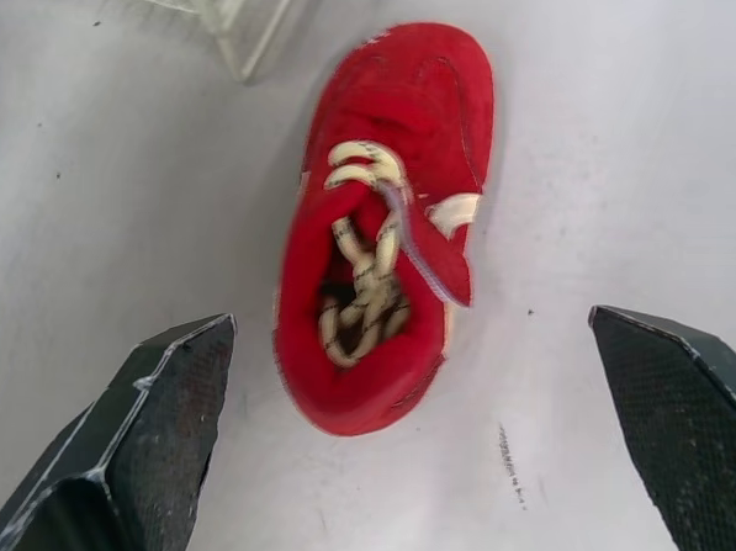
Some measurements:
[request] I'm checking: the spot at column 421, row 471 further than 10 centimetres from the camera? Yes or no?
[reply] yes
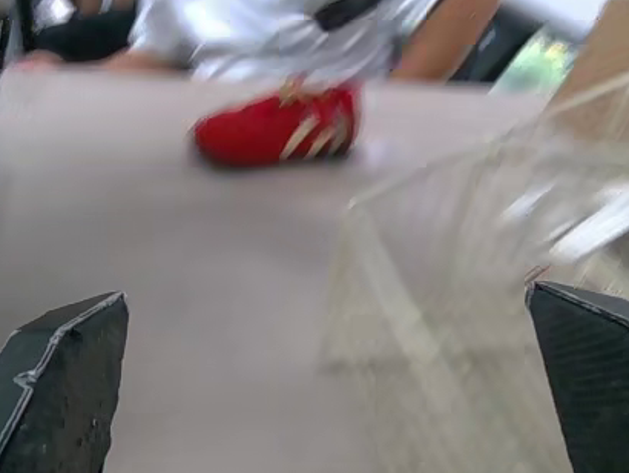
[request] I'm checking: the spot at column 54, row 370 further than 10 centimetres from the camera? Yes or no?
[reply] no
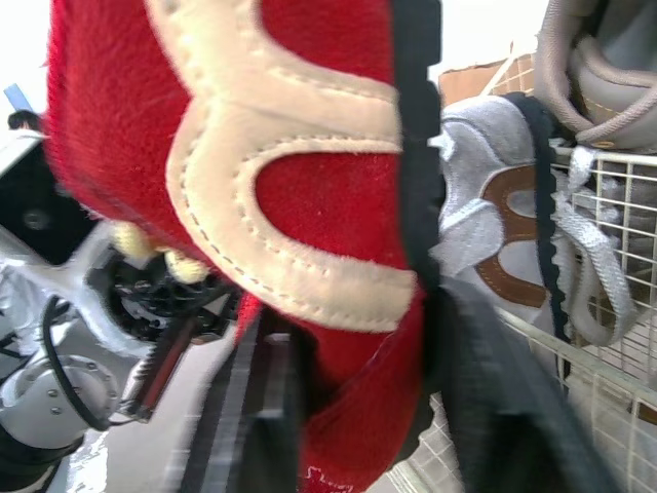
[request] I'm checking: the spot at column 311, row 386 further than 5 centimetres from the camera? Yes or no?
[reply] yes
